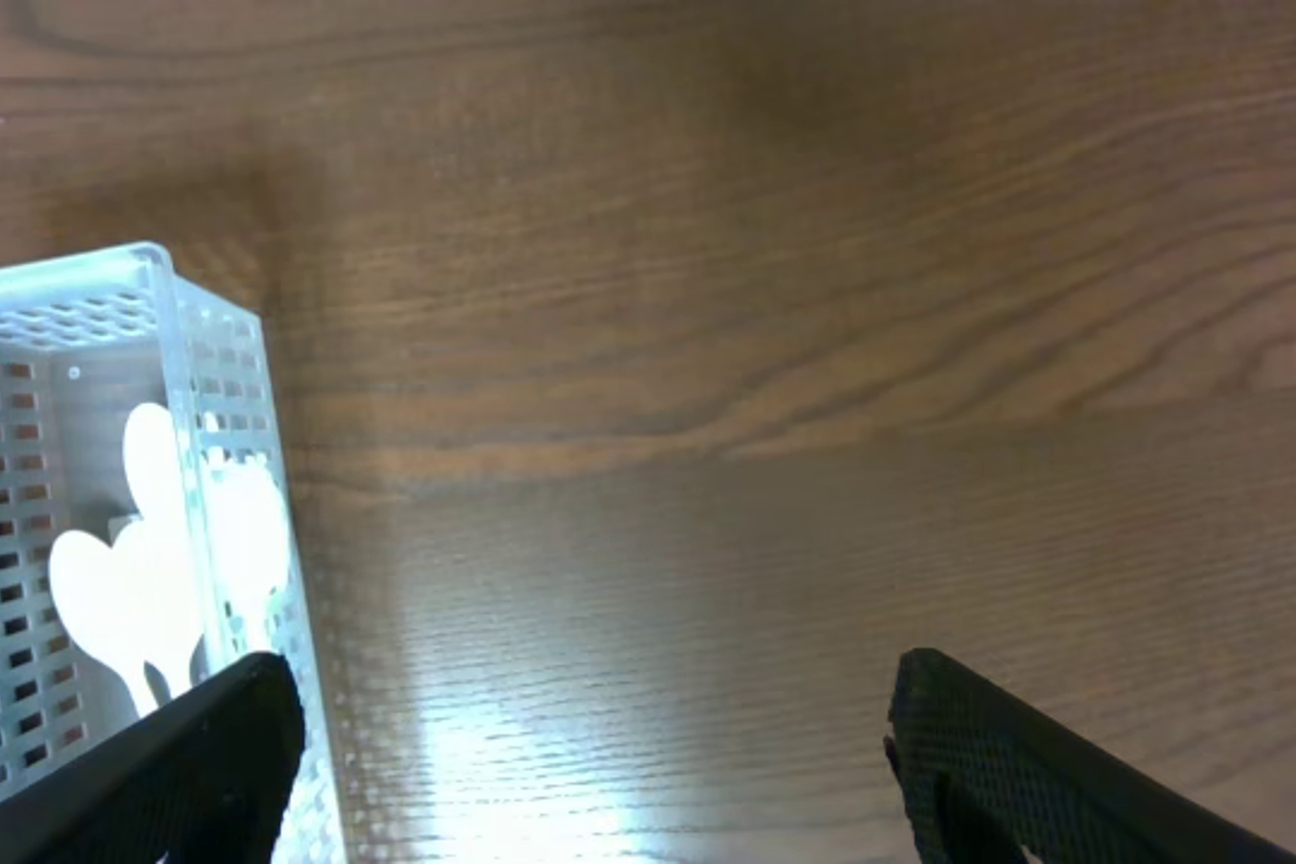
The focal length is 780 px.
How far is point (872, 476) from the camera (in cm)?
33.5
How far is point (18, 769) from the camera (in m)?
0.308
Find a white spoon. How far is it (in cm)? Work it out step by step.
Position in the image: (99, 622)
Opposite edges: (70, 635), (134, 614)
Size in the image = √((134 - 70)² + (635 - 614)²) = 67 px
True size ≈ 2.9 cm
Distance = focal length · true size / size in the image = 780 · 2.9 / 67 = 33.8 cm
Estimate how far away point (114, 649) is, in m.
0.339
